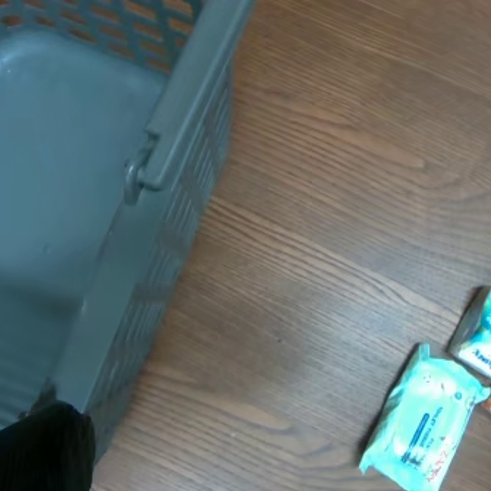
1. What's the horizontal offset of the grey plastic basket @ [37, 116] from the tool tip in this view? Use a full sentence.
The sideways correction needed to align the end effector with the grey plastic basket is 0.249 m left.
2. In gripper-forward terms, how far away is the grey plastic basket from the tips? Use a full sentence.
Only counting the approach direction, the grey plastic basket is forward of the fingertip plane by 0.367 m.
